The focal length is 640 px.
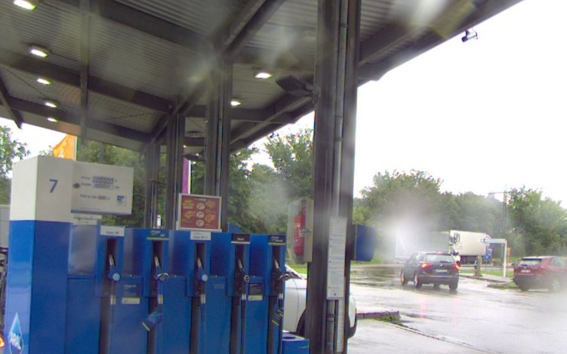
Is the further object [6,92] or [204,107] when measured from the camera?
[6,92]

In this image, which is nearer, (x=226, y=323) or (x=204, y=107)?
(x=226, y=323)

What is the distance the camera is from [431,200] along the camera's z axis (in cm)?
7987

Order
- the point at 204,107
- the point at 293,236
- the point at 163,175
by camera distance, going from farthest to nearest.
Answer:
1. the point at 163,175
2. the point at 204,107
3. the point at 293,236

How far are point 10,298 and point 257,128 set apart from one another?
19898 mm

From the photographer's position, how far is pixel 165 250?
544 centimetres

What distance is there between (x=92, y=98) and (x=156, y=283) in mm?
15638

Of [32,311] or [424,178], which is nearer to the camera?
[32,311]

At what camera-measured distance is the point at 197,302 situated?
16.7ft

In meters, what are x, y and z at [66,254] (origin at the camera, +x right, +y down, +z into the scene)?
(-1.64, 0.55, 4.68)

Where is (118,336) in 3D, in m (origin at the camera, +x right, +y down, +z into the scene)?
(-1.27, 1.18, 4.77)

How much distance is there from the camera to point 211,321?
5.30 metres

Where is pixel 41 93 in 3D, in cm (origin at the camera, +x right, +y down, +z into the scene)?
(-766, -254, 1995)

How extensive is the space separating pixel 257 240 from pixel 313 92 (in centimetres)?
164

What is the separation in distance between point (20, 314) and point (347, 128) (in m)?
3.76

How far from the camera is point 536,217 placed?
81.7m

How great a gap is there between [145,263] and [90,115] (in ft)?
59.3

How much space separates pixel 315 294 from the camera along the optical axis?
6453 millimetres

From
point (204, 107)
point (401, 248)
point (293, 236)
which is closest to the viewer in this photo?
point (293, 236)

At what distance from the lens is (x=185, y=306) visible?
204 inches

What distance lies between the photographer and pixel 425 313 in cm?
1408

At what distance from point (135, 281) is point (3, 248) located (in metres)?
1.06

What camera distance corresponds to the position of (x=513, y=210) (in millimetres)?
81032
